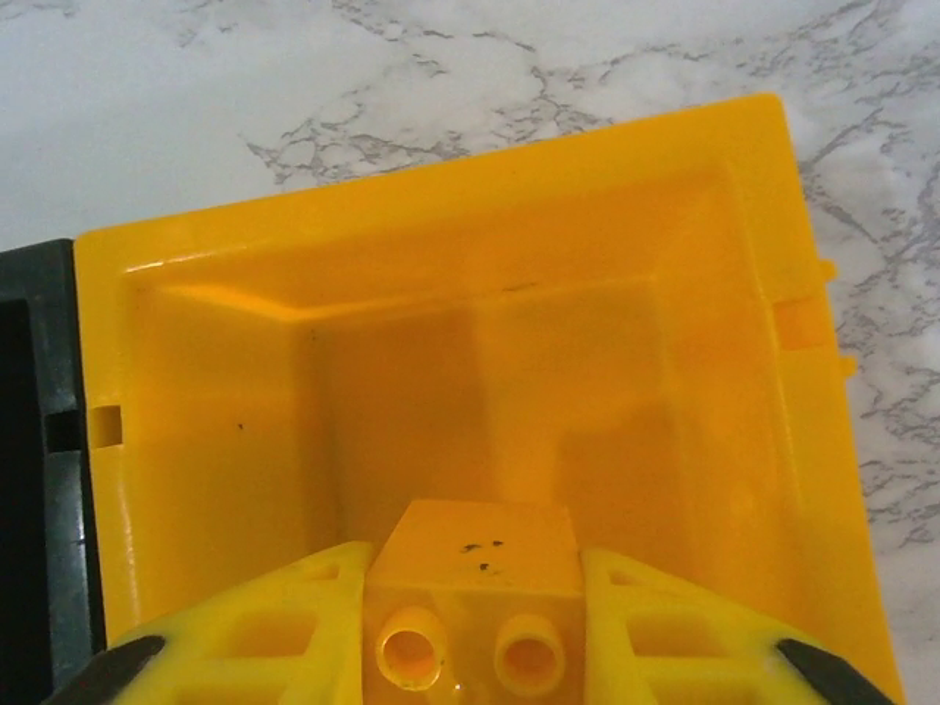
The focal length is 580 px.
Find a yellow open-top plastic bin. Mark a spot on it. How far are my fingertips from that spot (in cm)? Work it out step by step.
Where the fingertips would meet: pixel (473, 580), depth ~ 9.3 cm
Yellow open-top plastic bin: pixel (582, 322), depth ~ 16.0 cm
Ahead = object depth - fingertip depth = 16.0 - 9.3 = 6.7 cm
Right of the fingertips ~ 3.1 cm
Down from the fingertips ~ -4.6 cm
Straight-line distance = sqrt(ahead**2 + right**2 + down**2) = sqrt(6.7**2 + 3.1**2 + (-4.6)**2) = 8.7 cm
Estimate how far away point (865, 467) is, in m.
0.15
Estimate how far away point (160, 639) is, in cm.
6.3
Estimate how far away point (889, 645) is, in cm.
7.9
